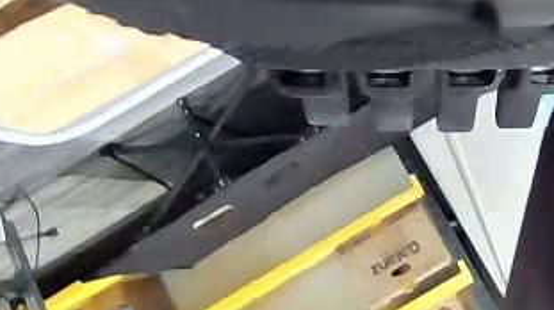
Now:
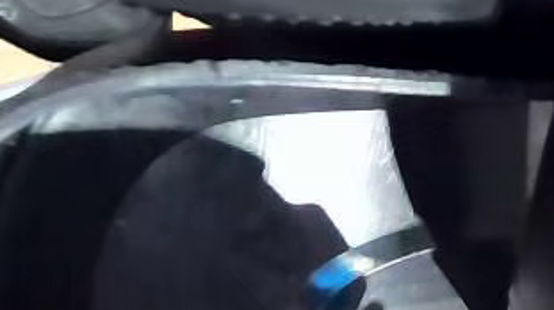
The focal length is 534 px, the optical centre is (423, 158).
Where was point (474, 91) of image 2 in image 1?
moved
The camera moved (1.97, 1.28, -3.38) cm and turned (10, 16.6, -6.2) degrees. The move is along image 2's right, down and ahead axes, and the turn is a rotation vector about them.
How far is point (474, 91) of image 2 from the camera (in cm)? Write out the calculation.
In image 1: it moved, so can't triangulate
Estimated depth ~ 8.3 cm
